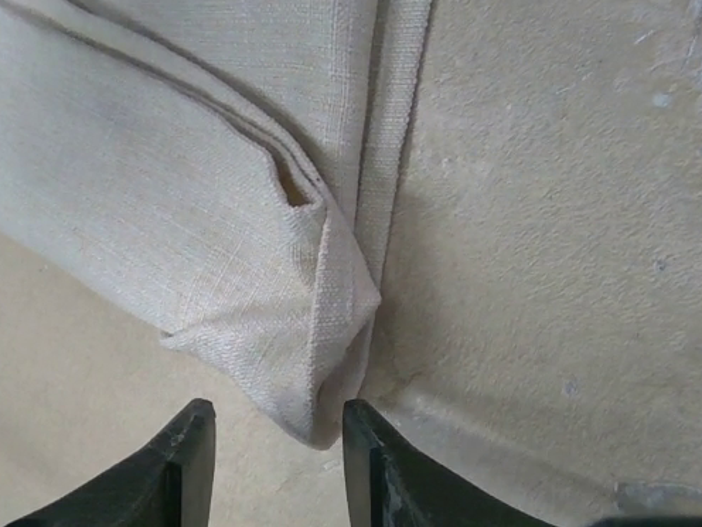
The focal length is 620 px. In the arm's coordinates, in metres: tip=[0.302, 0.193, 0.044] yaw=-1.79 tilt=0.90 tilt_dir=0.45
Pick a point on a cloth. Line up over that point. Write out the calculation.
Cloth: pixel (142, 128)
Spot straight below the gripper: (295, 402)
Gap right in the picture ~ -0.068 m
Gap up in the picture ~ 0.071 m
Picture right, in the arm's axes = (cos(yaw), sin(yaw)) = (cos(-1.79), sin(-1.79)) = (-0.217, -0.976)
Picture up, in the arm's axes = (-sin(yaw), cos(yaw)) = (0.976, -0.217)
Move = gap right * picture right + gap up * picture up = -0.068 * (-0.217, -0.976) + 0.071 * (0.976, -0.217) = (0.084, 0.051) m
Goal = tip + move = (0.302, 0.193) + (0.084, 0.051) = (0.386, 0.244) m
Distance to move = sqrt(0.084**2 + 0.051**2) = 0.098 m
Lined up already (within 0.02 m)? 0.098 >= 0.02, so no
